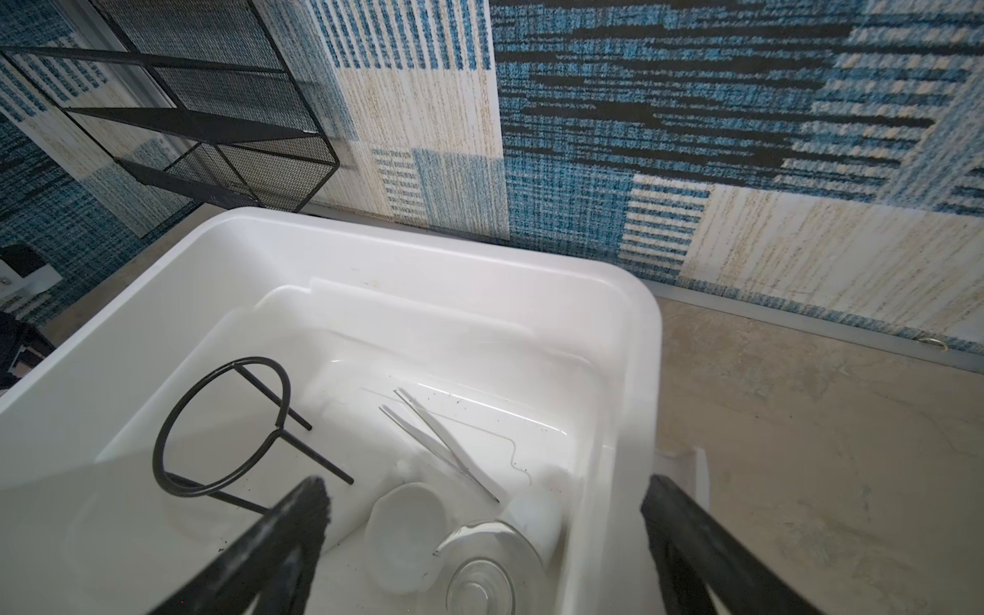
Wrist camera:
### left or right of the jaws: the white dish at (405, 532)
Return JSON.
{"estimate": "left"}

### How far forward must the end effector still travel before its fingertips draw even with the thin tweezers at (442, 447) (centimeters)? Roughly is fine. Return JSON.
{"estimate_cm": 16}

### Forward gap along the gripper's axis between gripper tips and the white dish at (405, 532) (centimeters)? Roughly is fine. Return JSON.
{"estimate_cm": 10}

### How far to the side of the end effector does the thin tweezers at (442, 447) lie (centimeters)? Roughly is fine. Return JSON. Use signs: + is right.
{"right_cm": -4}

